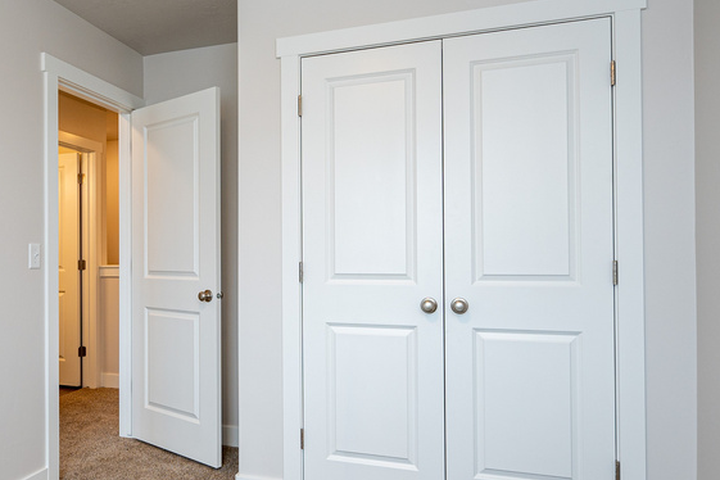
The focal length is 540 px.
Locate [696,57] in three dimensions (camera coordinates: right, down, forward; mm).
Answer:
(1193, -655, 2090)

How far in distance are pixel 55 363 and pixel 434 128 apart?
84.7 inches

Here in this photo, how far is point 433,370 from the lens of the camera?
2303 mm

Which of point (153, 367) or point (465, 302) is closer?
point (465, 302)

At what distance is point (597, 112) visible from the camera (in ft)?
7.13

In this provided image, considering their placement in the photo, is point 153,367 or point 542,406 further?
point 153,367

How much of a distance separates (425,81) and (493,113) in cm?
31

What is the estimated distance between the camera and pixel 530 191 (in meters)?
2.22

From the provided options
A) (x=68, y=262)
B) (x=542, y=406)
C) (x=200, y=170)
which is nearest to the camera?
(x=542, y=406)

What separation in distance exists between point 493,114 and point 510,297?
735 millimetres

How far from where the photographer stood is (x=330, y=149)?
8.00 ft

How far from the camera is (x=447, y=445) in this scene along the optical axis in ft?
7.47

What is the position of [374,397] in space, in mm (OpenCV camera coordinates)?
(49, 686, 2373)

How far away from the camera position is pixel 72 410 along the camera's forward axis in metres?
3.82

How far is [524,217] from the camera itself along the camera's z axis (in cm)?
223

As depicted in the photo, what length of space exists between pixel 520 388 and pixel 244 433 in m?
1.25

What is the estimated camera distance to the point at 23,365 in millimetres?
2438

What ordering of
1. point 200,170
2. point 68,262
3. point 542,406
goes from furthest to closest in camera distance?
point 68,262 > point 200,170 > point 542,406

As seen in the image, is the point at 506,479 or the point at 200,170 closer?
the point at 506,479

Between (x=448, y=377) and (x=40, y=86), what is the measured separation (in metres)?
2.38

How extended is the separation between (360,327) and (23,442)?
167cm

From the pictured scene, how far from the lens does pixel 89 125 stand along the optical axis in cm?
453

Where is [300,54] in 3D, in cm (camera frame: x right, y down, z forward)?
(-28, -84, 247)
